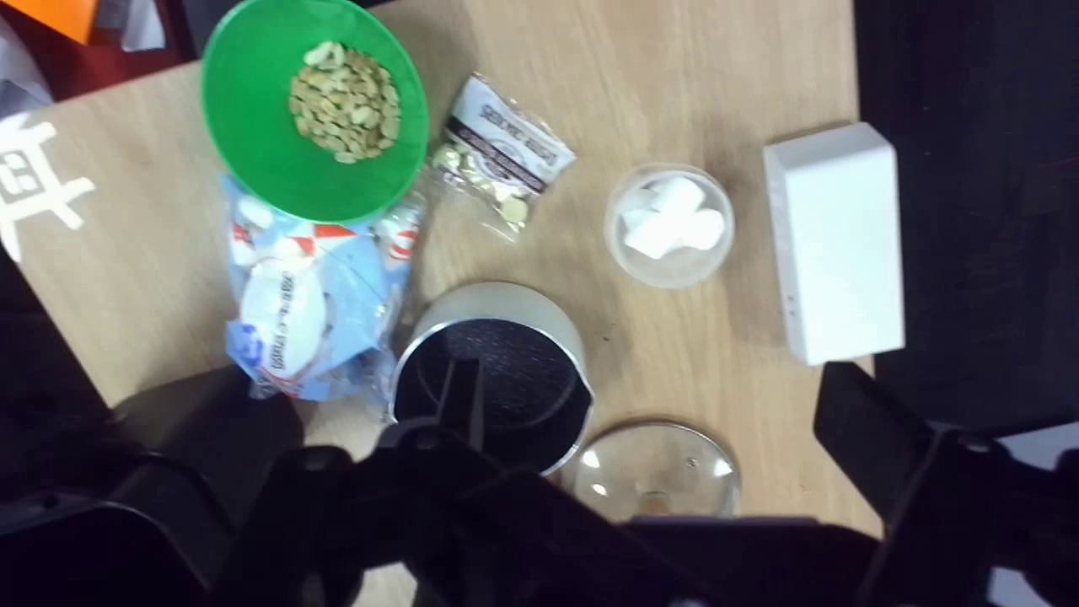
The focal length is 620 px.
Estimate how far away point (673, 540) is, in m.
0.09
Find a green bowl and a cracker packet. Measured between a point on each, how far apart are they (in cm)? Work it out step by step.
Green bowl: at (324, 190), depth ≈ 49.3 cm
Cracker packet: at (500, 158), depth ≈ 50.2 cm
Gap across the image ≈ 14.2 cm
Depth gap = 50.2 - 49.3 = 0.9 cm
Total distance = sqrt(gap across the image^2 + depth gap^2) = sqrt(14.2^2 + 0.9^2) = 14.2 cm
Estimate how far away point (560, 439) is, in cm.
55.6
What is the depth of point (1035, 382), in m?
1.50
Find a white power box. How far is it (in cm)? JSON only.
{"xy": [829, 169], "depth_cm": 45.7}
